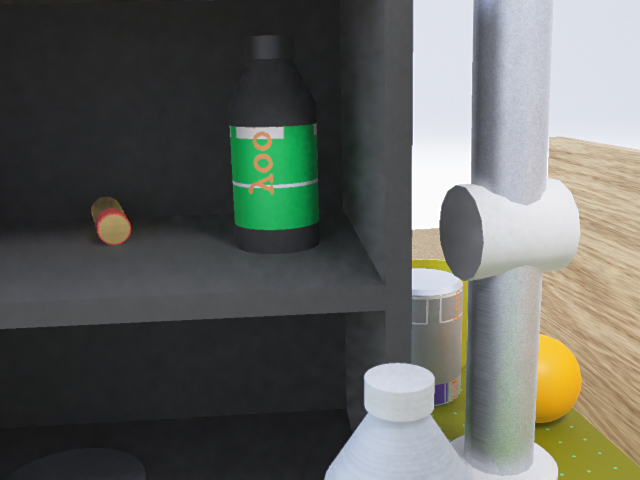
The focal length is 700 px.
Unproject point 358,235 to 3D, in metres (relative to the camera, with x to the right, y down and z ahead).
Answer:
(0.025, -0.003, 0.461)

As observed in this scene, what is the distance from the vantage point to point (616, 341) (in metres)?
0.869

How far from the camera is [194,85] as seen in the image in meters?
0.526

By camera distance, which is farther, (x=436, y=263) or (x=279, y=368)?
(x=436, y=263)

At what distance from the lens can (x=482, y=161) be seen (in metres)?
0.418

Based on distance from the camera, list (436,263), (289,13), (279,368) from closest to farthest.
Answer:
1. (289,13)
2. (279,368)
3. (436,263)

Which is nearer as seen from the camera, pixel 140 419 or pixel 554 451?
pixel 554 451

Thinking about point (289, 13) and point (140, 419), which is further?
point (140, 419)

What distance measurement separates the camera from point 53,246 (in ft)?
1.499

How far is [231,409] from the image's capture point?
1.932 feet

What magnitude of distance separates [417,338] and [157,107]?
286mm

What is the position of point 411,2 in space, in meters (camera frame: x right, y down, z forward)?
(0.042, -0.110, 0.325)

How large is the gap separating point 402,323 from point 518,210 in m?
0.107

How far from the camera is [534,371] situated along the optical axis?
44.7 cm

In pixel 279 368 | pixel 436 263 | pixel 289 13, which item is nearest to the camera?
pixel 289 13

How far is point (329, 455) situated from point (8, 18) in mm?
396

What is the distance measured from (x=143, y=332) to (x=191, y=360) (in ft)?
0.148

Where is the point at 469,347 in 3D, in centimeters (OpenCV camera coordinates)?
(9.6, 6.9, 45.3)

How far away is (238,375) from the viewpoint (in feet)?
1.911

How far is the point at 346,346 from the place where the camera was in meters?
0.574

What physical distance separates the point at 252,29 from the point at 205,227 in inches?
5.96

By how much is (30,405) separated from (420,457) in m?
0.401

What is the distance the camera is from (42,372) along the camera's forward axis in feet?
1.869
